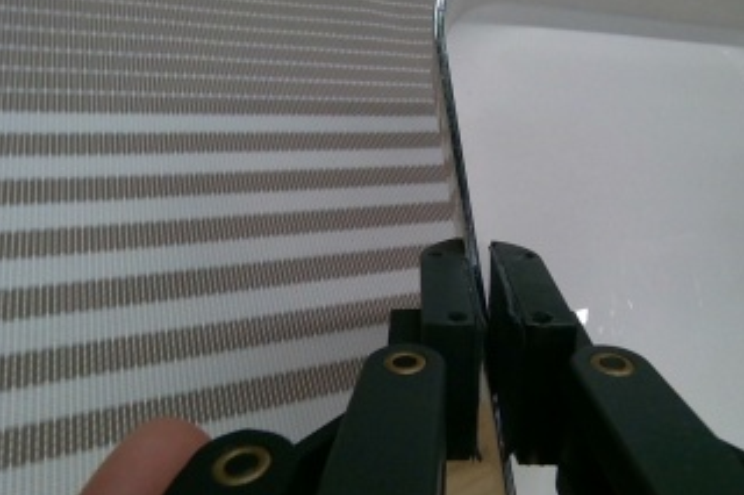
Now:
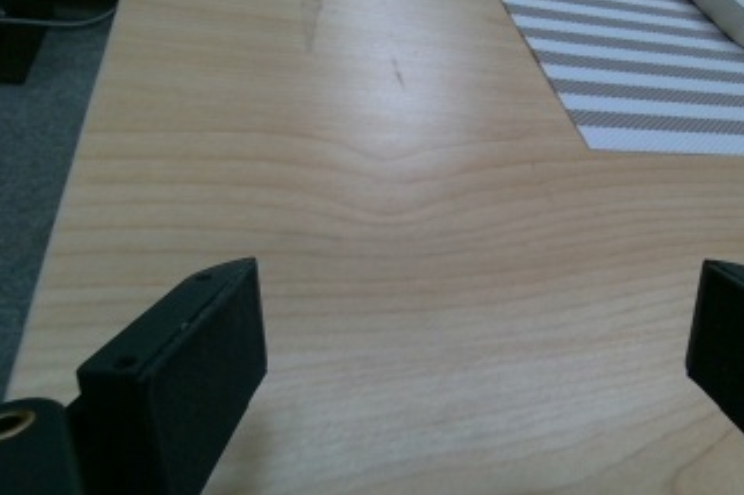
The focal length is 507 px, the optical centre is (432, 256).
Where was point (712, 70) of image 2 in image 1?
[300, 258]
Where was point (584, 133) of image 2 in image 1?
out of view
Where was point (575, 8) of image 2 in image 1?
[105, 162]
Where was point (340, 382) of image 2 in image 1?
out of view
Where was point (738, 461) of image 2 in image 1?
out of view
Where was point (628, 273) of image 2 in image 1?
out of view
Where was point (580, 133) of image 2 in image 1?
out of view
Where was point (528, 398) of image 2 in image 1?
out of view
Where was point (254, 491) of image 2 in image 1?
out of view
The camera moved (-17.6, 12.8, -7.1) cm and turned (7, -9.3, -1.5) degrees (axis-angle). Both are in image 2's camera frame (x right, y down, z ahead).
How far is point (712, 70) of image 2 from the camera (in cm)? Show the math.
In image 1: (300, 258)
Lens distortion: small
Corrected for the turn = (300, 258) rotated by (-7, 9.3, 1.5) degrees = (384, 317)
Disparity in x = 384 - 712 = -328 px
Pixels from centre = 384 - 432 = -48 px
Depth = (focal length * move right - pixels from centre * move ahead) / disparity = (507 * (-17.6) - (-48) * (-7.1)) / (-328) = (-8923.2 - 340.8) / (-328) = -9264 / (-328) = 28.2 cm
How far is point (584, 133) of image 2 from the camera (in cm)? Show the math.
In image 1: out of view, so can't triangulate
Depth by eye ~ 21.1 cm
